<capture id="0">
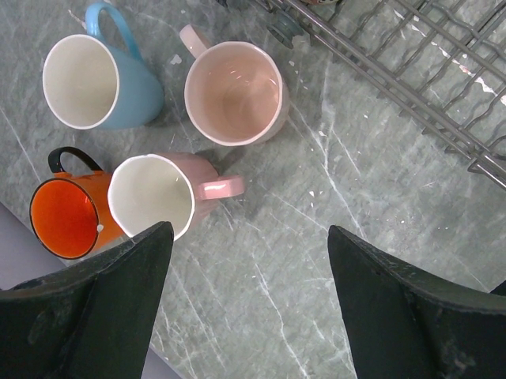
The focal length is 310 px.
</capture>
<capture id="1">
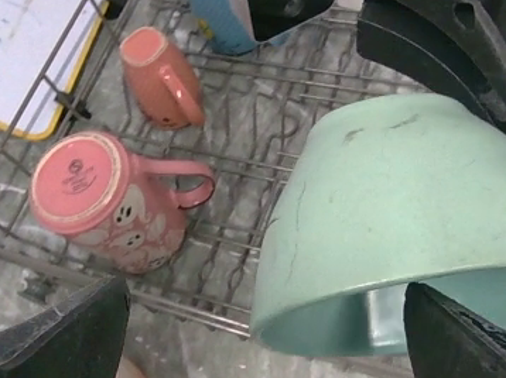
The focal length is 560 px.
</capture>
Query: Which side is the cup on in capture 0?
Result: left
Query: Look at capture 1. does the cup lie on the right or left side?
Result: right
